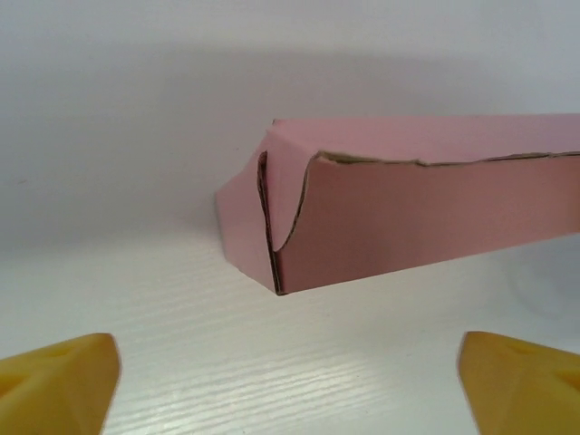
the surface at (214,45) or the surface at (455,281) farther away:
surface at (455,281)
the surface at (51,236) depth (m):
0.173
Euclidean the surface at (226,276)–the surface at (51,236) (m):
0.088
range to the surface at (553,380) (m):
0.066
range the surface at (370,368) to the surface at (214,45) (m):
0.211
